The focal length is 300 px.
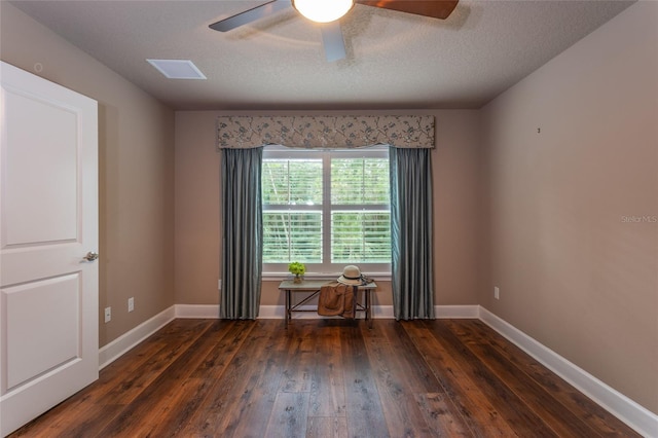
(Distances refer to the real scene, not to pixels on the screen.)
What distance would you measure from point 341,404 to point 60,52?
10.3 feet

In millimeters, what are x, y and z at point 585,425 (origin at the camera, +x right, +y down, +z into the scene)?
(1537, 1235, 1824)

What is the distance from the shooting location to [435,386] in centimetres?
222

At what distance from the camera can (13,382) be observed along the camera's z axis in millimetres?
1751

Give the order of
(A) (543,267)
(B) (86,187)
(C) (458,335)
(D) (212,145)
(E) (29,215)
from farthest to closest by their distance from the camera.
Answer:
(D) (212,145), (C) (458,335), (A) (543,267), (B) (86,187), (E) (29,215)

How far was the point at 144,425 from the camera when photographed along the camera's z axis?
71.7 inches

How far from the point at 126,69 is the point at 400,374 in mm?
3434

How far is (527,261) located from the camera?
2.81 m

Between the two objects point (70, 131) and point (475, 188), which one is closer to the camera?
point (70, 131)

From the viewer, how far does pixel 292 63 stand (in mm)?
2521

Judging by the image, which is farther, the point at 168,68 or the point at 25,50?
the point at 168,68

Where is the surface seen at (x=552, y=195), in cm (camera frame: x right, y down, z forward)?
(184, -19, 251)

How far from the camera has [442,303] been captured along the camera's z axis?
12.1ft

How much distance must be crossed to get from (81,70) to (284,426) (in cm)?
295

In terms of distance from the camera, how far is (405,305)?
3.58 metres

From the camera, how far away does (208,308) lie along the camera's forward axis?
12.1ft

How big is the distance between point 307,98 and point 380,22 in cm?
139

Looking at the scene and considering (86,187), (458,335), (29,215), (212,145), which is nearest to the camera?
(29,215)

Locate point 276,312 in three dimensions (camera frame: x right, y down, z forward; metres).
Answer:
(-0.64, 1.13, 3.68)

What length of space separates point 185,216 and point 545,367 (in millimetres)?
3937

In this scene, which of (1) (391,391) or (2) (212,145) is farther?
(2) (212,145)

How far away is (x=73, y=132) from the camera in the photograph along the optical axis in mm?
2086

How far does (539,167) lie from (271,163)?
2786mm
